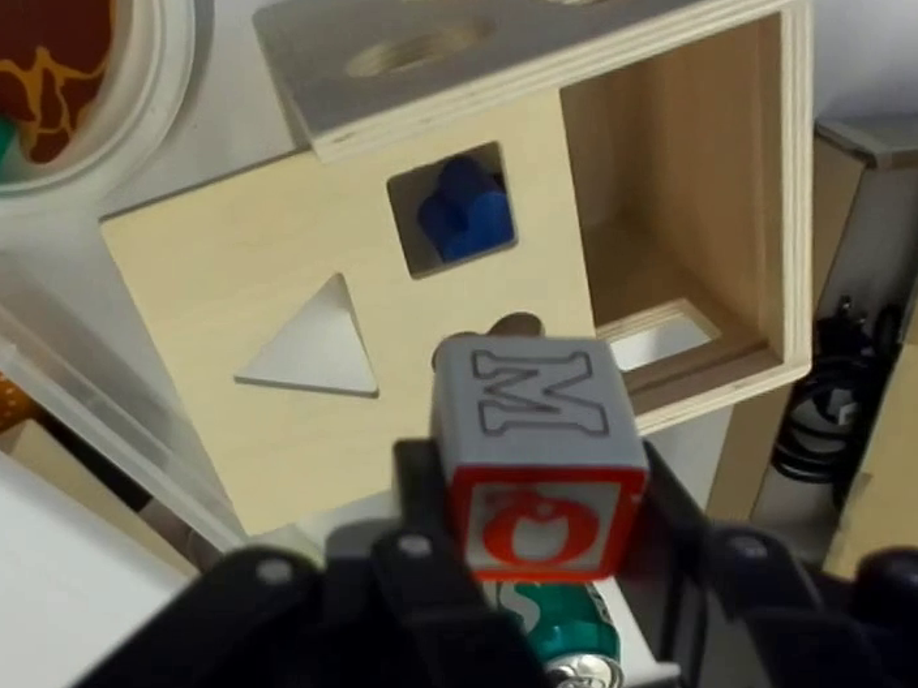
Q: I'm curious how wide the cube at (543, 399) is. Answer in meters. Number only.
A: 0.032
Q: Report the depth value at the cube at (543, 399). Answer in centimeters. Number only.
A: 16.0
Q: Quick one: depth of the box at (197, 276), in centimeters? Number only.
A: 27.2
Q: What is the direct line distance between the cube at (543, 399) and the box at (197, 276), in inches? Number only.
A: 5.5
